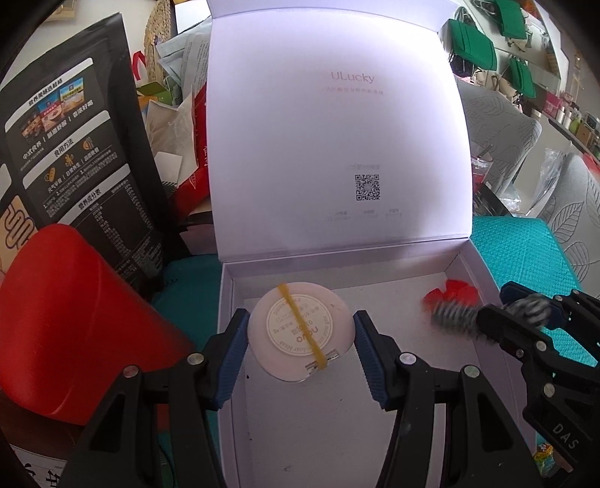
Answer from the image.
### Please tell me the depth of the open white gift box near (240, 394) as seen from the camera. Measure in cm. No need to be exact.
14

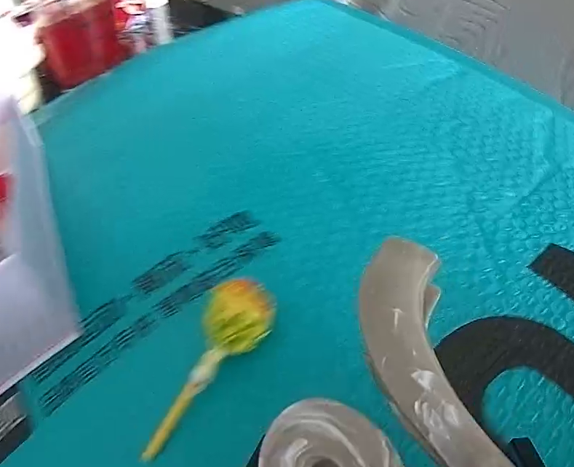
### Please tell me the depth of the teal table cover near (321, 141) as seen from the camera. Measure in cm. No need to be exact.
27

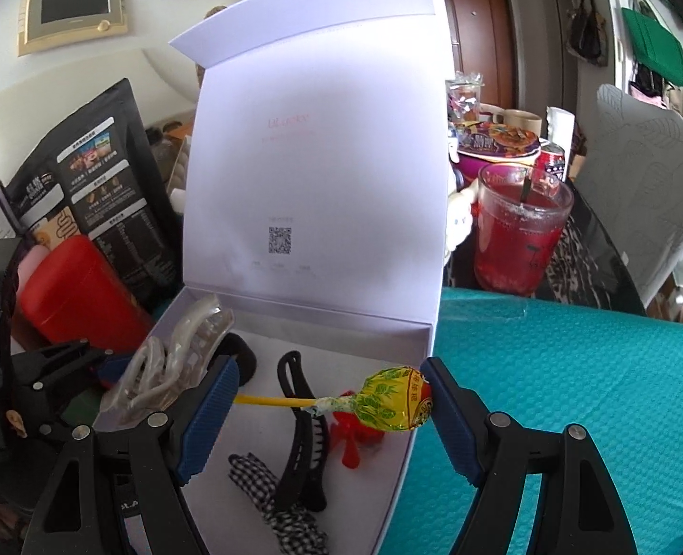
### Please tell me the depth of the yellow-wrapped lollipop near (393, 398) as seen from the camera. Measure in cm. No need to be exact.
9

